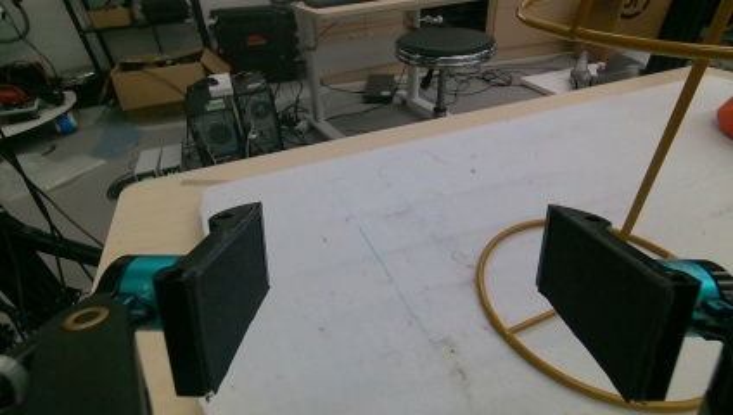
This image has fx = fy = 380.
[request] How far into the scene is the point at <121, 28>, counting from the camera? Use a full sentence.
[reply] Along the camera's viewing axis, the point at <121, 28> is 246.5cm out.
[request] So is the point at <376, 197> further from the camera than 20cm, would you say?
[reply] yes
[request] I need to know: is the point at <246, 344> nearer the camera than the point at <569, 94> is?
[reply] yes
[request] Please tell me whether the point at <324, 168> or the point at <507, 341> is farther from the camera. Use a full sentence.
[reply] Of the point at <324, 168> and the point at <507, 341>, the one with the larger depth is the point at <324, 168>.
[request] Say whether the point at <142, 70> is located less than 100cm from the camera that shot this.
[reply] no
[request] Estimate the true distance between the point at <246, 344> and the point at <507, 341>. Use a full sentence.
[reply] The direct distance between the point at <246, 344> and the point at <507, 341> works out to 17.0cm.
